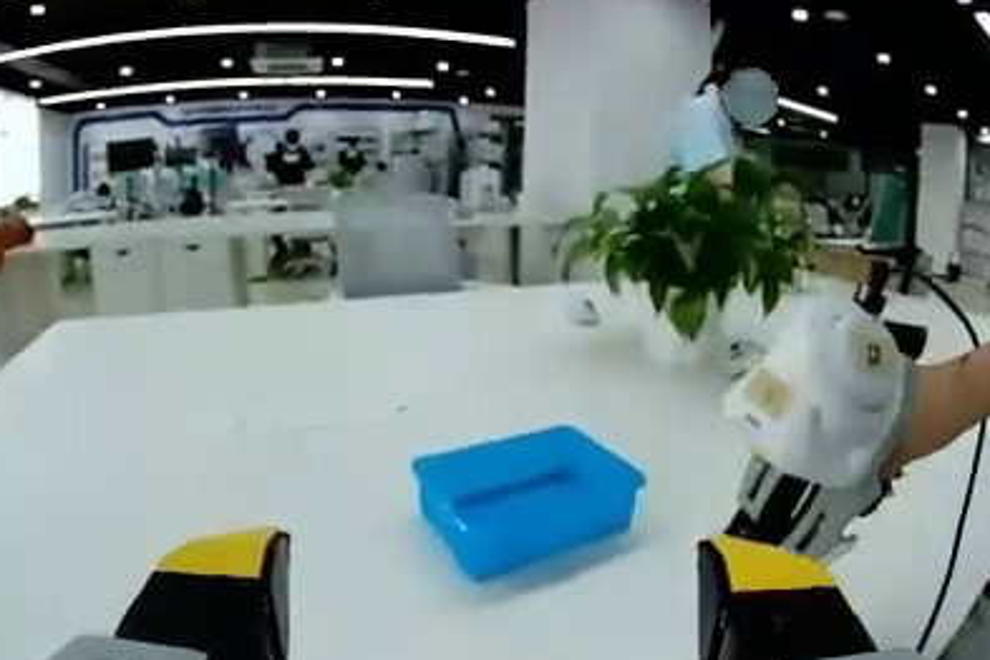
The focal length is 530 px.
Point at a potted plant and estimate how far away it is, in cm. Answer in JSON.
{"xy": [696, 238], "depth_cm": 68.0}
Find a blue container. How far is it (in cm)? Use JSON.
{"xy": [527, 497], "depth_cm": 45.9}
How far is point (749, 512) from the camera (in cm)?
26.0
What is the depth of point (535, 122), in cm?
377.7
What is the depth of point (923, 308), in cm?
117.2
